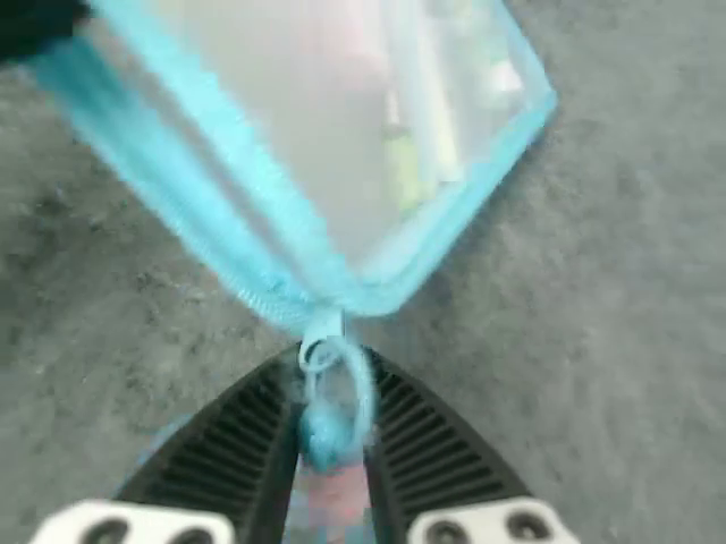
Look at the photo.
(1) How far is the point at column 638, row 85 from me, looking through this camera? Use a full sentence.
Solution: The range from the camera to the point at column 638, row 85 is 29.4cm.
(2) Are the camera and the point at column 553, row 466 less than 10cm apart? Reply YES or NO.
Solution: NO
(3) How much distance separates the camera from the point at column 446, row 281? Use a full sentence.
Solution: By my estimate, the point at column 446, row 281 is 23.9cm from the camera.
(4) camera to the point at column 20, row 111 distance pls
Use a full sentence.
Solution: The camera sees the point at column 20, row 111 at a depth of 19.8cm.
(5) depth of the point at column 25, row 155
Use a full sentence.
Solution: By my estimate, the point at column 25, row 155 is 19.6cm from the camera.
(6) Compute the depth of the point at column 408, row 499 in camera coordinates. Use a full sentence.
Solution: Relative to the camera, the point at column 408, row 499 sits at a depth of 8.5cm.
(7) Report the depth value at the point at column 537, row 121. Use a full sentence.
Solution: The camera is separated from the point at column 537, row 121 by 26.8cm.
